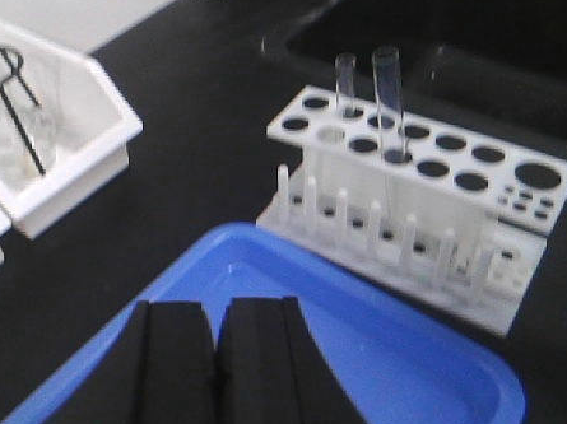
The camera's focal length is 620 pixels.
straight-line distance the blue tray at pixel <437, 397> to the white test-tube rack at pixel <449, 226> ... 12.1 cm
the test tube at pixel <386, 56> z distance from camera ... 43.6 cm
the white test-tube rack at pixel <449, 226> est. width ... 13.5 cm
